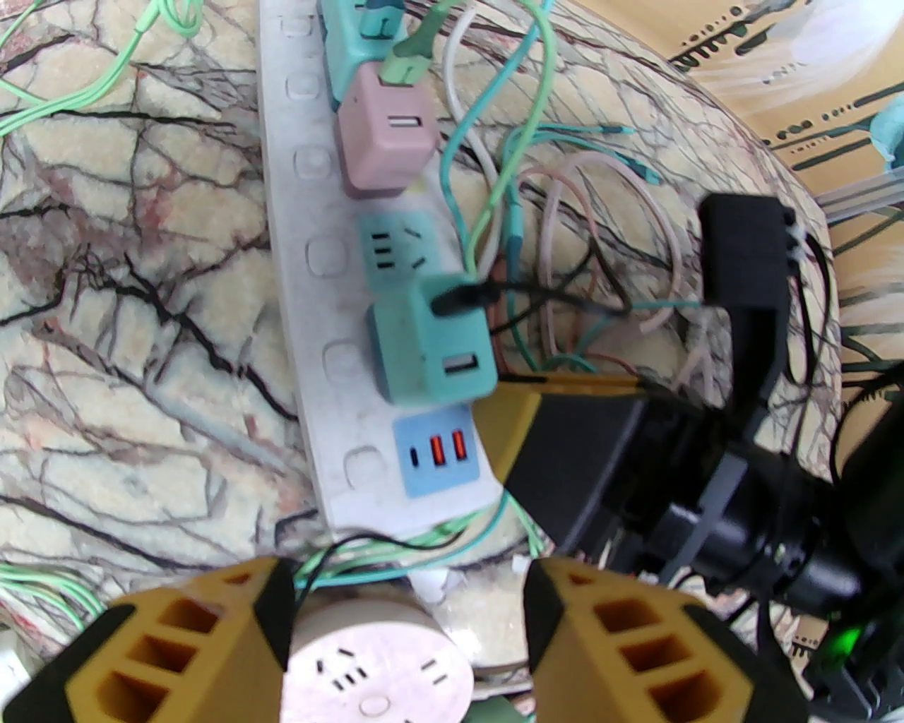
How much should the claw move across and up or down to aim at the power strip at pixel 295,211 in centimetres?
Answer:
Left by 3.6 cm, up by 4.9 cm.
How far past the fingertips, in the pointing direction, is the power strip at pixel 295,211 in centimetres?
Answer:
12.4 cm.
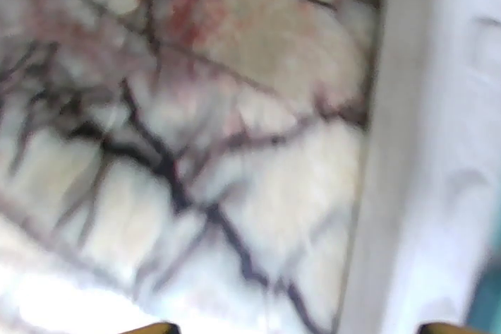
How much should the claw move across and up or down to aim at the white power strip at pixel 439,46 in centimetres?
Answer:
Right by 4.0 cm, up by 4.7 cm.
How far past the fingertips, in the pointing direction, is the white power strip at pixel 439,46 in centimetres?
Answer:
4.3 cm.
